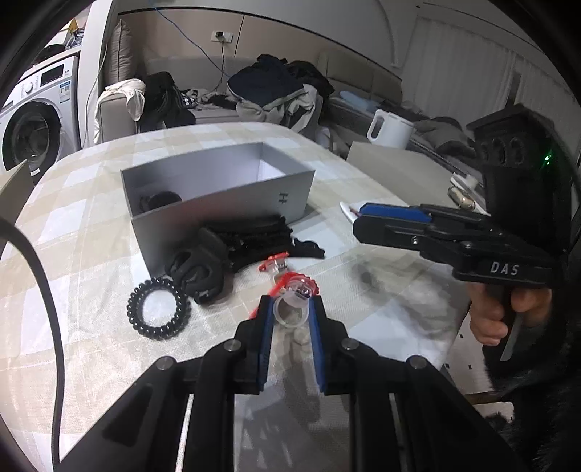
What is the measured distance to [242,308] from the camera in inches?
6.53

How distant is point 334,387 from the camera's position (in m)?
0.066

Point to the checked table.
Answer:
(84, 254)

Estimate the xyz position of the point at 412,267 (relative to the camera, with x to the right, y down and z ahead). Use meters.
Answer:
(0.149, 0.024, 0.245)

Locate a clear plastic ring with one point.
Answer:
(291, 312)

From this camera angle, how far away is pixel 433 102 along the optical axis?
6.972 feet

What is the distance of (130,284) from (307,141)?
1.718ft

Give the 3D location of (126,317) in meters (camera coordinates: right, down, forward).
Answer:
(-0.127, 0.054, 0.132)

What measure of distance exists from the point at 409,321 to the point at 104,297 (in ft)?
0.909

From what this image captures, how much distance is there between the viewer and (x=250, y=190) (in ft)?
0.570

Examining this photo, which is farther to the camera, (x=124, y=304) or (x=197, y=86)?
(x=197, y=86)

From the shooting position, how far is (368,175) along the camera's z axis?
17.62 inches

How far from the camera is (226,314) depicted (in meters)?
0.159

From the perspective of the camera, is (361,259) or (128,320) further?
(361,259)

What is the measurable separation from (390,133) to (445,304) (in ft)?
2.837

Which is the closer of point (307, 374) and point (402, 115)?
point (307, 374)

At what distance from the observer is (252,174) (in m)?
0.276

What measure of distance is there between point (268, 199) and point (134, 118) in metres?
0.991

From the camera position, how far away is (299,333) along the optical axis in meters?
0.160
